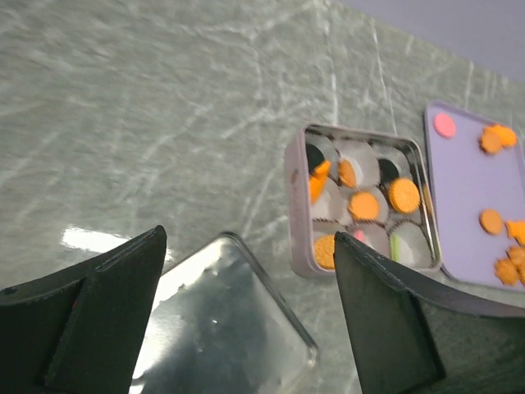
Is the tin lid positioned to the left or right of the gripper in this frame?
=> Left
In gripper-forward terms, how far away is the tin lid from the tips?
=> 2.8 cm
